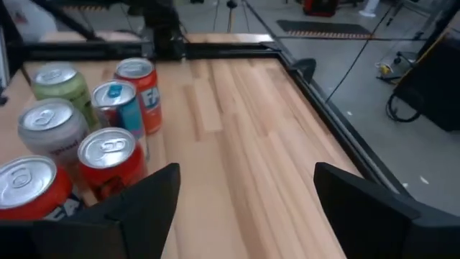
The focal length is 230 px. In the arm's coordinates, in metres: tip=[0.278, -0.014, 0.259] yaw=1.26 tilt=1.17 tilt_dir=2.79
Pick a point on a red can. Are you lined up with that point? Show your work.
Red can: at (112, 165)
Going straight down, the gripper lands: below the image
Gap right in the image ≈ -0.112 m
Gap up in the image ≈ 0.071 m
Image right, in the arm's axes = (cos(yaw), sin(yaw)) = (cos(1.26), sin(1.26)) = (0.306, 0.952)
Image up, in the arm's axes = (-sin(yaw), cos(yaw)) = (-0.952, 0.306)
Move = gap right · image right + gap up · image up = -0.112 · (0.306, 0.952) + 0.071 · (-0.952, 0.306) = (-0.102, -0.085) m
Goal = tip + move = (0.278, -0.014) + (-0.102, -0.085) = (0.176, -0.099) m
Length of the move = √((-0.102)² + (-0.085)²) = 0.133 m
Lined up (within 0.02 m)? 0.133 ≥ 0.02, so no
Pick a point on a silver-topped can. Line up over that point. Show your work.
Silver-topped can: at (53, 130)
Going straight down, the gripper lands: below the image
Gap right in the image ≈ -0.191 m
Gap up in the image ≈ 0.113 m
Image right, in the arm's axes = (cos(yaw), sin(yaw)) = (cos(1.26), sin(1.26)) = (0.306, 0.952)
Image up, in the arm's axes = (-sin(yaw), cos(yaw)) = (-0.952, 0.306)
Move = gap right · image right + gap up · image up = -0.191 · (0.306, 0.952) + 0.113 · (-0.952, 0.306) = (-0.166, -0.147) m
Goal = tip + move = (0.278, -0.014) + (-0.166, -0.147) = (0.112, -0.161) m
Length of the move = √((-0.166)² + (-0.147)²) = 0.222 m
Lined up before the move (within 0.02 m)? 0.222 ≥ 0.02, so no
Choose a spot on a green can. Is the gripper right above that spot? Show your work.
Green can: at (60, 83)
Going straight down, the gripper lands: below the image
Gap right in the image ≈ -0.227 m
Gap up in the image ≈ 0.199 m
Image right, in the arm's axes = (cos(yaw), sin(yaw)) = (cos(1.26), sin(1.26)) = (0.306, 0.952)
Image up, in the arm's axes = (-sin(yaw), cos(yaw)) = (-0.952, 0.306)
Move = gap right · image right + gap up · image up = -0.227 · (0.306, 0.952) + 0.199 · (-0.952, 0.306) = (-0.259, -0.155) m
Goal = tip + move = (0.278, -0.014) + (-0.259, -0.155) = (0.019, -0.169) m
Length of the move = √((-0.259)² + (-0.155)²) = 0.302 m
Lined up (within 0.02 m)? 0.302 ≥ 0.02, so no
